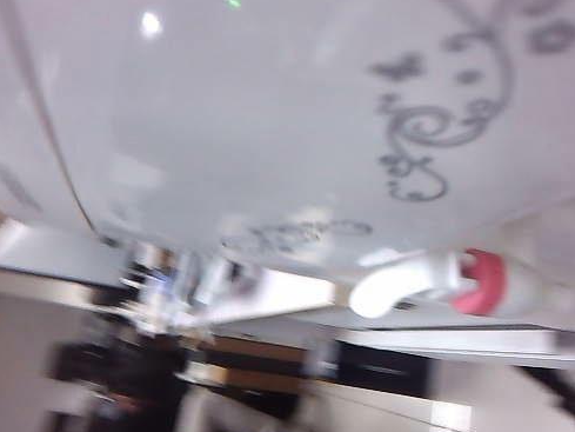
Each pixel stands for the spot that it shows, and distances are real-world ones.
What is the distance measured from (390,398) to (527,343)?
147.7 cm

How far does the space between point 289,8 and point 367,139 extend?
0.036 metres

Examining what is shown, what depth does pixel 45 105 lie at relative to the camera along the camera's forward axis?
0.111 meters

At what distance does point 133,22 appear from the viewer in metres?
0.079

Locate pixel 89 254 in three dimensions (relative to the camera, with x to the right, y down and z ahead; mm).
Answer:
(-562, 111, 1519)

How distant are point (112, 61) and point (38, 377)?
4.262 m

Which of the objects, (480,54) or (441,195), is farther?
(441,195)

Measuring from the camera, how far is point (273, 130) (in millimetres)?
104

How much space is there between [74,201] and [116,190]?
1.21 inches

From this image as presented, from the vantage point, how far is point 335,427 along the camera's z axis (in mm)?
2239

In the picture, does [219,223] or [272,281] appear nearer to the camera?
[219,223]

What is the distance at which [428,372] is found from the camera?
164.3 centimetres

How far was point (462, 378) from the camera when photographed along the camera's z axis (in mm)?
1494

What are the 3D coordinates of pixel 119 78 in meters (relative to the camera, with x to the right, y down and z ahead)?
(-0.029, -0.024, 0.095)

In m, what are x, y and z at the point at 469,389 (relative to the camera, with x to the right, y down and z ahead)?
(0.499, 0.473, 1.454)

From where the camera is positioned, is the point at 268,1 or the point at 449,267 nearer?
the point at 268,1

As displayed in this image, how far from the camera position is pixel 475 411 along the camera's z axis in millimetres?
1406

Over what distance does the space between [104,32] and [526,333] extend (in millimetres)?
481

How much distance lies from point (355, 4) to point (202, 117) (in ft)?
0.144

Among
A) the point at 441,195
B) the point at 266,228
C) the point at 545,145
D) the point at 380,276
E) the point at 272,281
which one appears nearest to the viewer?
the point at 545,145

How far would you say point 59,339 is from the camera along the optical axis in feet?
12.731

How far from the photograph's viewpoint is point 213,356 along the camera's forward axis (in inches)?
102.21

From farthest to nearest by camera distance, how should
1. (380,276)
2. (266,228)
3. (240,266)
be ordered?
(240,266)
(380,276)
(266,228)
